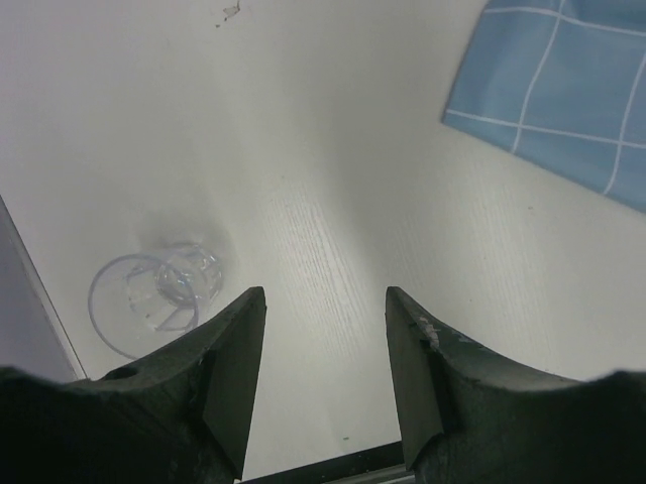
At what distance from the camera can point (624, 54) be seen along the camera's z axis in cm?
32.0

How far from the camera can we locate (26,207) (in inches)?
14.51

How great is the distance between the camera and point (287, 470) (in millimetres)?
411

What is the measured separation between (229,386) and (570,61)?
368 mm

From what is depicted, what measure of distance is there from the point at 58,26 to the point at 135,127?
10.4cm

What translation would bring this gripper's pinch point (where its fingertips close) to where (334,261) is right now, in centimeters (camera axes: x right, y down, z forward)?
(0.7, 0.0, 21.6)

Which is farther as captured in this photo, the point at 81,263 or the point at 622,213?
the point at 81,263

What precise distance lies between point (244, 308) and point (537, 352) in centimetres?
35.2

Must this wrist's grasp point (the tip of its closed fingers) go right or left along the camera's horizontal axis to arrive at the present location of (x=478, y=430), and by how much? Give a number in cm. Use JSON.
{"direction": "right", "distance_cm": 2.5}

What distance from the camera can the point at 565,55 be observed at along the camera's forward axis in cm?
32.1

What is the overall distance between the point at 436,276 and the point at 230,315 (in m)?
0.283

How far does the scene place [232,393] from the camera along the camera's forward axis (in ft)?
0.320

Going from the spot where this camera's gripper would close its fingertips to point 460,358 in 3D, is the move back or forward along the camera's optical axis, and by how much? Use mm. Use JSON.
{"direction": "back", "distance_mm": 69}

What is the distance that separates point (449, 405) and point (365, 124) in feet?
0.987

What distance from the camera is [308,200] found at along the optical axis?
35.6 cm

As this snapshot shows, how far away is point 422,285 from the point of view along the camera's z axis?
36.5 centimetres

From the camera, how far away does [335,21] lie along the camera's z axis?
32.6 centimetres

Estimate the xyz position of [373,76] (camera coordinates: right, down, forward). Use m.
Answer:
(0.038, -0.140, 0.333)

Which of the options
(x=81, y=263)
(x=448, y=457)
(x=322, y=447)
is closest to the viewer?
(x=448, y=457)

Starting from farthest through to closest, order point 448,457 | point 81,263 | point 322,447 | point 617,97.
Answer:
point 322,447, point 81,263, point 617,97, point 448,457

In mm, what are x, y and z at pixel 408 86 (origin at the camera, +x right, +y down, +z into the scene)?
(67, -132, 333)

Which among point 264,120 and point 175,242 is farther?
point 175,242

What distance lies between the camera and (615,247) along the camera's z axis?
351mm

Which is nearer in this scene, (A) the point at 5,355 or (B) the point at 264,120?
(B) the point at 264,120

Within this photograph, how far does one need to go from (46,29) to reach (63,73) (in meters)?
0.036

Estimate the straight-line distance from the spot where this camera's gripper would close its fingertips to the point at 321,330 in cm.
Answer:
23.9

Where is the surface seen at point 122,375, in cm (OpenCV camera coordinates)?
(-3.8, 2.5, 7.1)
